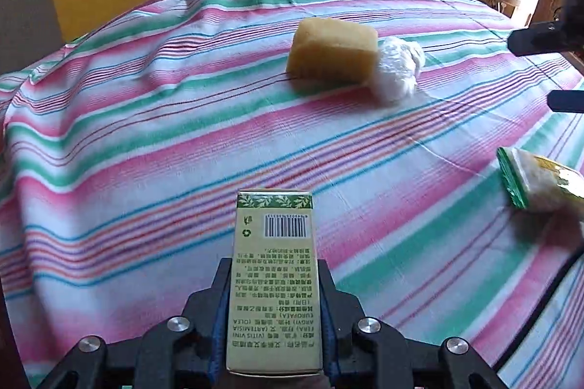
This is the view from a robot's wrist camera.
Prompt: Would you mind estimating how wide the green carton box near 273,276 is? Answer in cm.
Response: Something like 2.8 cm.

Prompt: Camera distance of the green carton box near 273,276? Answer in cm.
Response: Depth: 9.3 cm.

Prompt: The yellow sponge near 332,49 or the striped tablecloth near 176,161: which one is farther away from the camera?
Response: The yellow sponge lies farther out.

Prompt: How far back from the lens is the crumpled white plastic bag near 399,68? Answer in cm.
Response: 18.7 cm or so.

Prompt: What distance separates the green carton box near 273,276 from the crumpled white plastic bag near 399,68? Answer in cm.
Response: My estimate is 17.4 cm.

